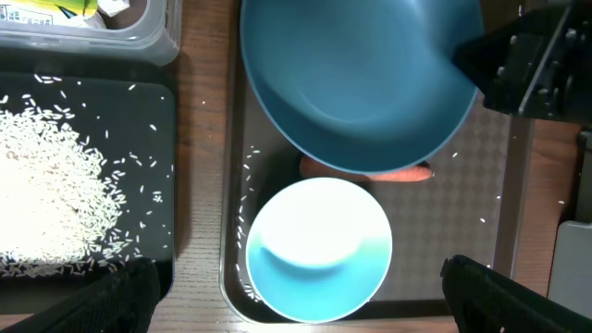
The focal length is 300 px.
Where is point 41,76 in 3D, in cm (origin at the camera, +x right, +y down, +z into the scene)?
(-20.4, -7.2, 23.6)

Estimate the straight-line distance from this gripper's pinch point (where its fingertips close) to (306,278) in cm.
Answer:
18.9

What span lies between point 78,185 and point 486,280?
28.7cm

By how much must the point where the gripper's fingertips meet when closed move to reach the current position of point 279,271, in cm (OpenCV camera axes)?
(-1.5, 5.8, 16.8)

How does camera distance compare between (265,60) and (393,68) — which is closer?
(265,60)

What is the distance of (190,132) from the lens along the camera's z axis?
0.261 metres

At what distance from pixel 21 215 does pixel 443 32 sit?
38.7 centimetres

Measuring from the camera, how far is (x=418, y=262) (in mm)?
305

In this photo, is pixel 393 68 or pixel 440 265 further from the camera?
pixel 440 265

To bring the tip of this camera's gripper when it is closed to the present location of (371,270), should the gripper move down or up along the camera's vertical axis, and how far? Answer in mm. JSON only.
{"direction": "down", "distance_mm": 55}

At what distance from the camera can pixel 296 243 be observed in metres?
0.280

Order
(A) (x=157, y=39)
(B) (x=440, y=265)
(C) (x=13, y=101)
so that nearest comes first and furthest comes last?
(A) (x=157, y=39) < (C) (x=13, y=101) < (B) (x=440, y=265)

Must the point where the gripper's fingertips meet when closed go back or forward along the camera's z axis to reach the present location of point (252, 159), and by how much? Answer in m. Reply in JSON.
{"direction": "forward", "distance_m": 0.174}

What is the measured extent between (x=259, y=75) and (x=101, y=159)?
0.149 meters

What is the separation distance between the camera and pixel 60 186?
0.803 feet

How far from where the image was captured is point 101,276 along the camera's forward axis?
256mm

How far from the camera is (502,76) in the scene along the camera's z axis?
19.0 cm

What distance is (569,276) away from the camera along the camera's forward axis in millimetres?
319

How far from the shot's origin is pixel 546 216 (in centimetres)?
32.9

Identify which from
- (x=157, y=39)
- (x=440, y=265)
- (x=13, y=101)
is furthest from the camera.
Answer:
(x=440, y=265)

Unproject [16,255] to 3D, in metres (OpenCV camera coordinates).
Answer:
(-0.232, 0.073, 0.244)

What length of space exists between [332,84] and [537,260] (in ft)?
0.992

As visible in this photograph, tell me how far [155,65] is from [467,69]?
25.5 cm

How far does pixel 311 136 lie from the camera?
0.833 feet

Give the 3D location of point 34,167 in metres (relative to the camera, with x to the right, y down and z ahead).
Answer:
(-0.213, 0.001, 0.240)

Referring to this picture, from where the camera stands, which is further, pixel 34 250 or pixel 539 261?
pixel 539 261

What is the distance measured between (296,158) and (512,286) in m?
0.215
